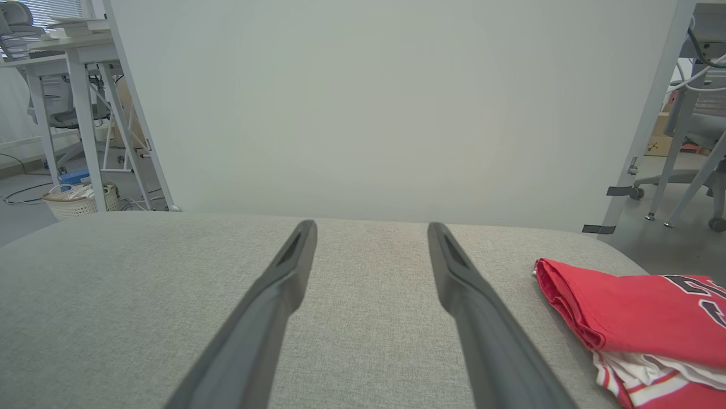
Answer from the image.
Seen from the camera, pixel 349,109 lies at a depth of 63 centimetres.
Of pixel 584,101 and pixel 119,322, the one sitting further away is pixel 584,101.
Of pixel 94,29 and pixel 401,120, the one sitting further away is pixel 94,29.
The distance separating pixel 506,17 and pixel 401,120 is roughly 26 centimetres.
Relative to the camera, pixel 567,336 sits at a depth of 27 centimetres.
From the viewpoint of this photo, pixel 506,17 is 48 centimetres away.
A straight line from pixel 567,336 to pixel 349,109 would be 55 centimetres long.
